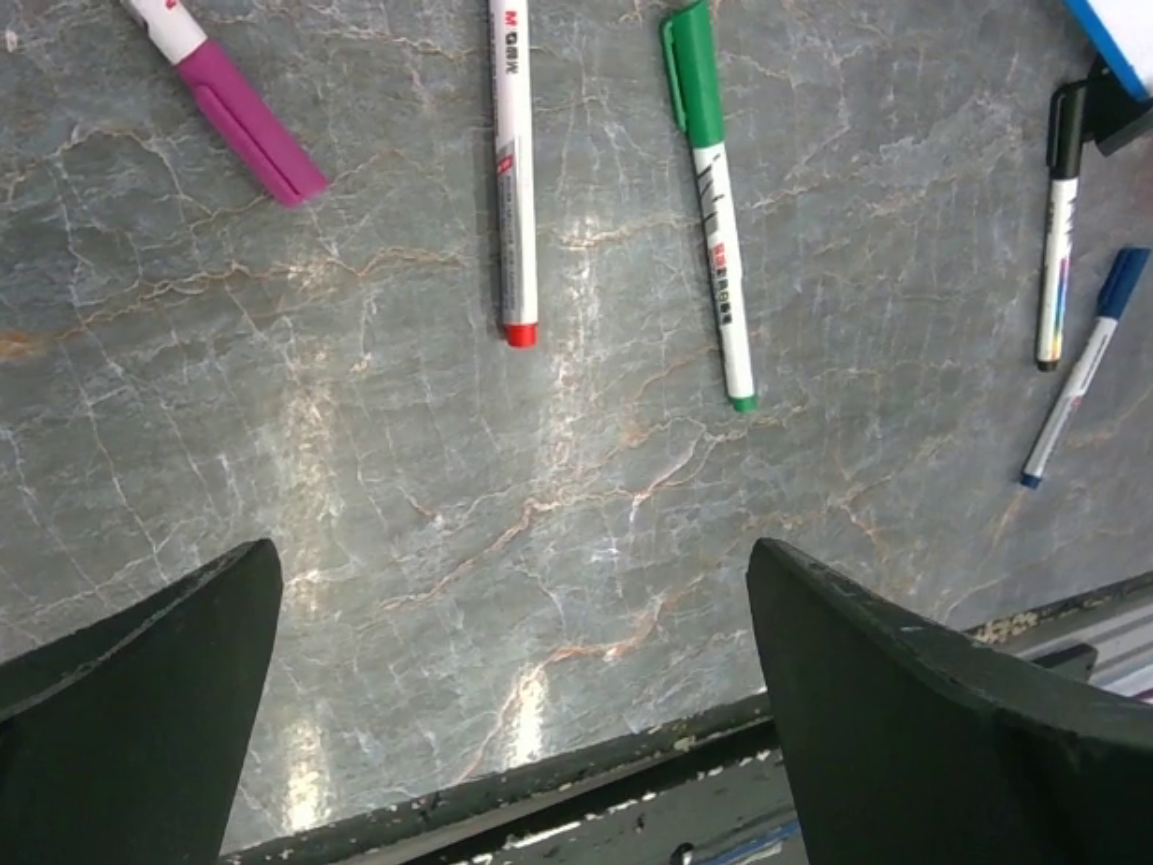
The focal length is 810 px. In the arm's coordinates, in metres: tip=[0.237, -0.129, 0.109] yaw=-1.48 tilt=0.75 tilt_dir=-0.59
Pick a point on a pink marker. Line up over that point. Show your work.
Pink marker: at (233, 103)
Spot straight below the gripper: (337, 421)
Offset right in the picture ≈ -0.023 m
Offset up in the picture ≈ 0.081 m
Picture right, in the arm's axes = (cos(yaw), sin(yaw)) = (cos(-1.48), sin(-1.48)) = (0.091, -0.996)
Picture up, in the arm's axes = (-sin(yaw), cos(yaw)) = (0.996, 0.091)
Move = offset right · picture right + offset up · picture up = -0.023 · (0.091, -0.996) + 0.081 · (0.996, 0.091) = (0.079, 0.030) m
Target = tip + move = (0.237, -0.129) + (0.079, 0.030) = (0.316, -0.099) m
Distance to move = √(0.079² + 0.030²) = 0.085 m
Already lined up (within 0.02 m)? 0.085 ≥ 0.02, so no
